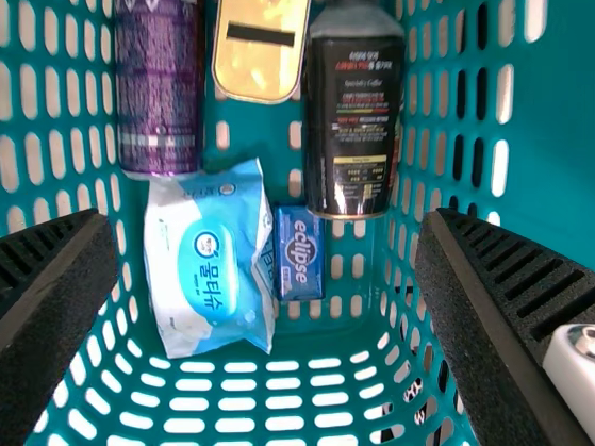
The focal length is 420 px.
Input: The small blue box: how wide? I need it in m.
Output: 0.037 m, roughly.
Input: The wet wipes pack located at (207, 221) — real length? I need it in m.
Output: Approximately 0.137 m.
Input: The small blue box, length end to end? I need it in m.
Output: 0.074 m end to end.
